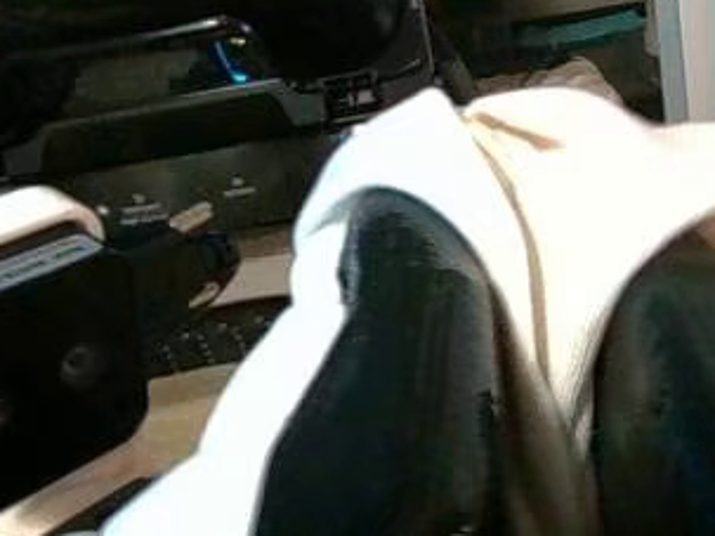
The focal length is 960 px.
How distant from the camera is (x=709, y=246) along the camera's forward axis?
0.261 ft

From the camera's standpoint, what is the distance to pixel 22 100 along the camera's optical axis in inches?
34.70

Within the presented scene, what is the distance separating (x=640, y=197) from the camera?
0.08 meters

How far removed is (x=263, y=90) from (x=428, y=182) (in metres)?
0.81

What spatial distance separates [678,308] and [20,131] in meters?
0.90

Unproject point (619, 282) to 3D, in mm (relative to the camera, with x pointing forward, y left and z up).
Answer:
(74, -21, -1)

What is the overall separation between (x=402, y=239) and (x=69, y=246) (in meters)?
0.11

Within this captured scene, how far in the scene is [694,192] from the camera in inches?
3.13

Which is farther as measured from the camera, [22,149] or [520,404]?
[22,149]

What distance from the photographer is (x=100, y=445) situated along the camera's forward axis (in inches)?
7.64

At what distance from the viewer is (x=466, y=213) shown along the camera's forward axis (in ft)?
0.27

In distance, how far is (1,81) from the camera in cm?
87.3

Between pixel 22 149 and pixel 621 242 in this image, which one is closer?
pixel 621 242

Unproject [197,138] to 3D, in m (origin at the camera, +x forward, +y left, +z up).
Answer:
(0.902, 0.152, 0.123)

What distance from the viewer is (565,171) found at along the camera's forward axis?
3.51 inches

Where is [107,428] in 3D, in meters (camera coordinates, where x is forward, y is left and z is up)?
(0.192, 0.048, -0.030)

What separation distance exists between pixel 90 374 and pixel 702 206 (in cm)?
13.1

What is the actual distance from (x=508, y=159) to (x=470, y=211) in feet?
0.04

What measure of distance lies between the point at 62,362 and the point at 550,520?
122 mm

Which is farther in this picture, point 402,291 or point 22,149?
point 22,149

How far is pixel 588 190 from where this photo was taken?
8.5cm
